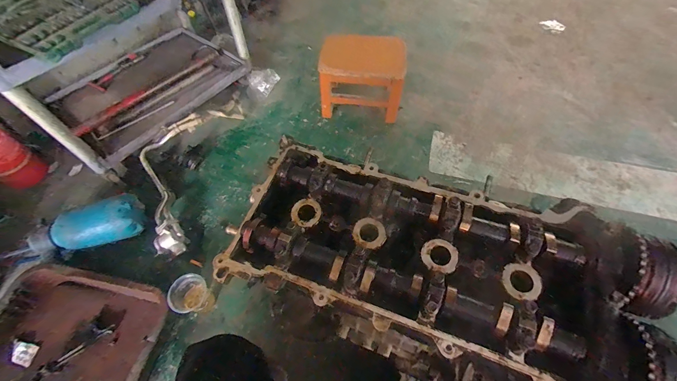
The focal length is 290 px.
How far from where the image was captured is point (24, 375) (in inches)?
27.67

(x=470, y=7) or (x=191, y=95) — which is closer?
(x=191, y=95)

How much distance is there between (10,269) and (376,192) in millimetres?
1016

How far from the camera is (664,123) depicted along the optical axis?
1.13 m

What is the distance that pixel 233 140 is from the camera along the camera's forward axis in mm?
1107

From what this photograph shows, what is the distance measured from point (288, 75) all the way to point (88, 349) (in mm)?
1133

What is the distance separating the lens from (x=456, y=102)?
4.103ft

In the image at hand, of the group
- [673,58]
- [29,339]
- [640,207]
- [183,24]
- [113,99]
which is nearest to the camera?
[29,339]

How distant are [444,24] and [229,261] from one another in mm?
1668

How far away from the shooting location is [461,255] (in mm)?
342

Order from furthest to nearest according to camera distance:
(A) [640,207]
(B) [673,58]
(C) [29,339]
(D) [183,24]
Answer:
(B) [673,58]
(D) [183,24]
(A) [640,207]
(C) [29,339]

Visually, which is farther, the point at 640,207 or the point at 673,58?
the point at 673,58

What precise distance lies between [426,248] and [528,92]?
127.1 centimetres

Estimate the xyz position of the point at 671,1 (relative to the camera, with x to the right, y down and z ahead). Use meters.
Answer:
(1.838, -1.048, 1.617)

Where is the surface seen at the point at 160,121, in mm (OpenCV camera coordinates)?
(-609, -236, 1003)

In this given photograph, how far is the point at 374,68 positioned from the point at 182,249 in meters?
0.86

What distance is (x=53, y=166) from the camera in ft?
3.14

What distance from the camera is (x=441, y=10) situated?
1642 mm

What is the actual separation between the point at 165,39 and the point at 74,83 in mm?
376

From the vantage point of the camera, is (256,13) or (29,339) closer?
(29,339)

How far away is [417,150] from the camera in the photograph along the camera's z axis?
1.09 m

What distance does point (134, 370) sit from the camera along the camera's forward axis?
64.8cm

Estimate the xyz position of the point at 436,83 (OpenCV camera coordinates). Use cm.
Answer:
(43.0, -47.1, 128.9)
